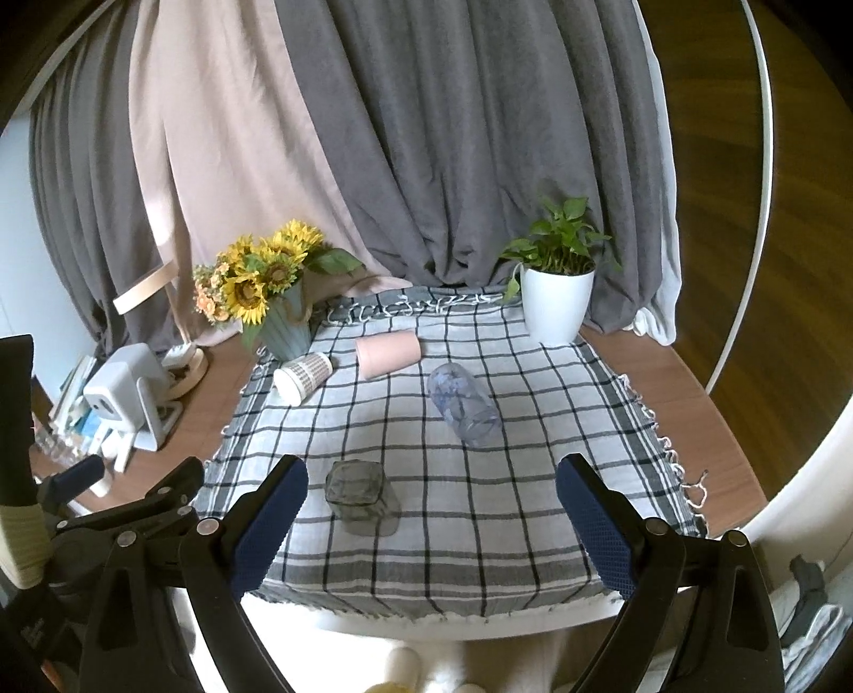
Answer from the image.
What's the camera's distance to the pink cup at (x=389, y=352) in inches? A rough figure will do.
~22 in
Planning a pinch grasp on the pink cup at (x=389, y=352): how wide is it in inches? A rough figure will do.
~3 in
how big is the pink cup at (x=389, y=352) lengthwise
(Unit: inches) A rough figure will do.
~4 in
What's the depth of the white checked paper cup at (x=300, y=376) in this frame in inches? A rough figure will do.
~21 in
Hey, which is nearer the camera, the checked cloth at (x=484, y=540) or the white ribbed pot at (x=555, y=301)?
the checked cloth
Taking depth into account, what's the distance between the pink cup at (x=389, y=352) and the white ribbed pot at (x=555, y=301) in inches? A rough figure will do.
~12 in
